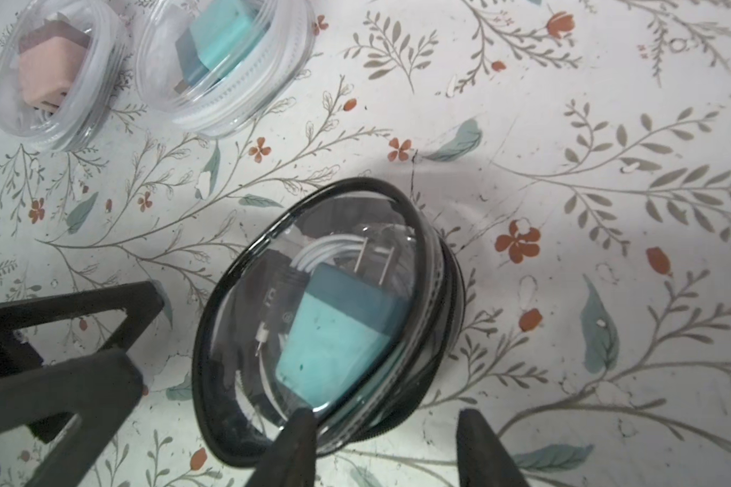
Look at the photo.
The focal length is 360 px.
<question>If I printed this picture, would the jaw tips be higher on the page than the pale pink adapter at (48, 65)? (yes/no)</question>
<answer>no</answer>
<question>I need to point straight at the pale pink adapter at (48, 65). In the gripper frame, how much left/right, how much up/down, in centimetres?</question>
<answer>left 23 cm / up 7 cm</answer>
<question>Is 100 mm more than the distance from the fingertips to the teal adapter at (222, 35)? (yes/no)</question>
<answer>no</answer>
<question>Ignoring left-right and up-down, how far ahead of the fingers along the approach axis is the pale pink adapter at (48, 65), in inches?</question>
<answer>8 in</answer>
